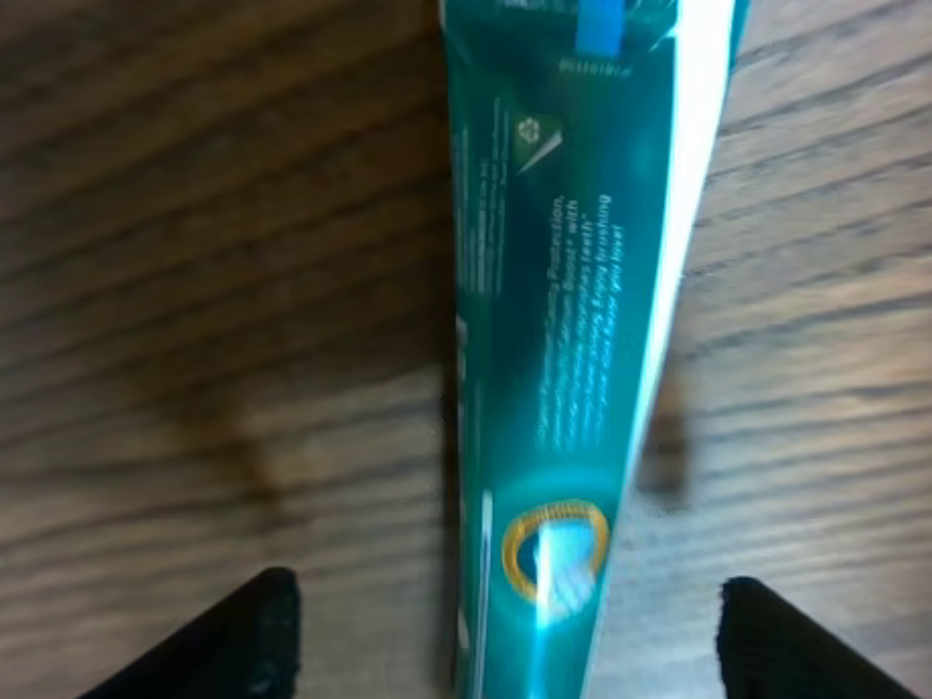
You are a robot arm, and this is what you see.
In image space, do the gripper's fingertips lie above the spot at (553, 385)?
No
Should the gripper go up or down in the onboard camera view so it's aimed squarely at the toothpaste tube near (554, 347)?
Up
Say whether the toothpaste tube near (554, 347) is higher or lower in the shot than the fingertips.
Higher
